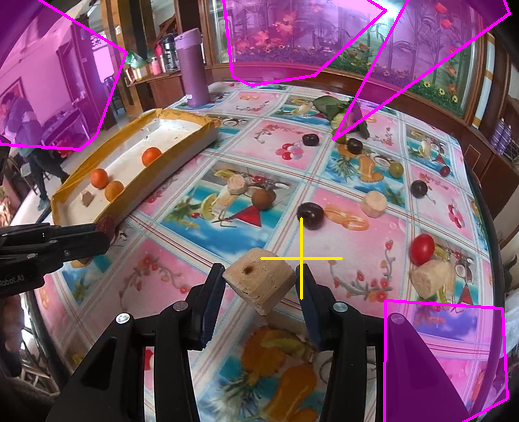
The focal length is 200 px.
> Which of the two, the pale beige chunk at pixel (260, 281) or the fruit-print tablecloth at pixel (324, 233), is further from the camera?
The fruit-print tablecloth.
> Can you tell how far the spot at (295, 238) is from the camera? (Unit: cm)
19.5 centimetres.
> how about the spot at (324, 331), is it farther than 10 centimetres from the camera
No.
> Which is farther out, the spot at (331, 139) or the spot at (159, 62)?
The spot at (159, 62).
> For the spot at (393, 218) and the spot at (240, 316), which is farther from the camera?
The spot at (393, 218).
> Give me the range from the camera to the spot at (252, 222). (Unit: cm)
21.0 centimetres.
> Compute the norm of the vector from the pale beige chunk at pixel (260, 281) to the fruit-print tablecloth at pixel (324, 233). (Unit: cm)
11.6 centimetres.
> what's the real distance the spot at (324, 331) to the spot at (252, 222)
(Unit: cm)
15.2 centimetres.
